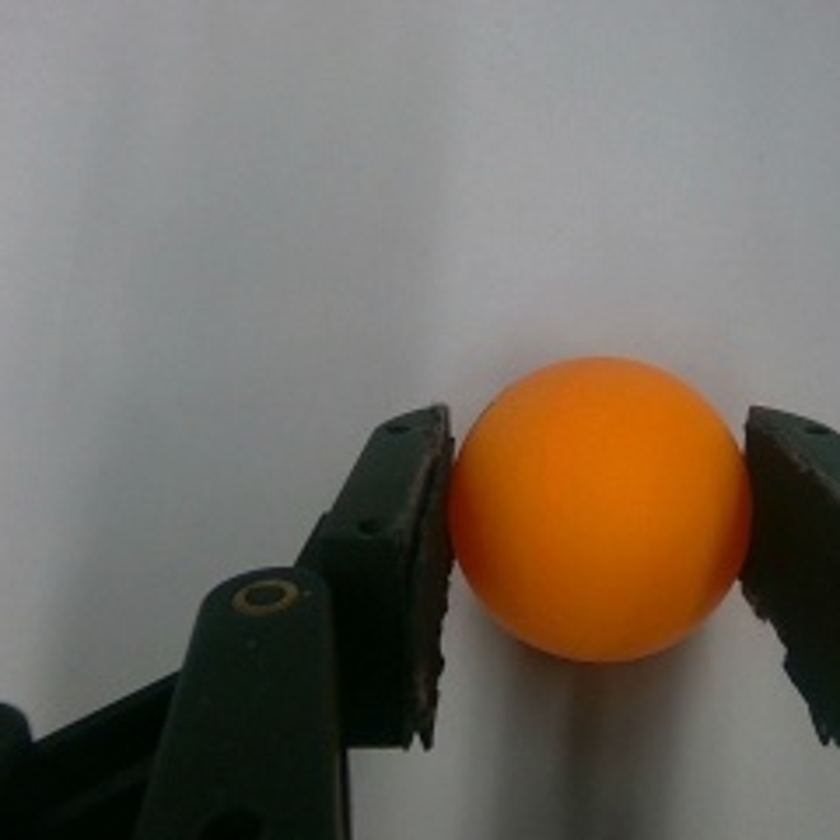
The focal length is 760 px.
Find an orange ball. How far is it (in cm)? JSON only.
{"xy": [600, 477], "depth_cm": 7.6}
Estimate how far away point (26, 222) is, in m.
0.136
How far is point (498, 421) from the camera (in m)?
0.084
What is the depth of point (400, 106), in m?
0.137
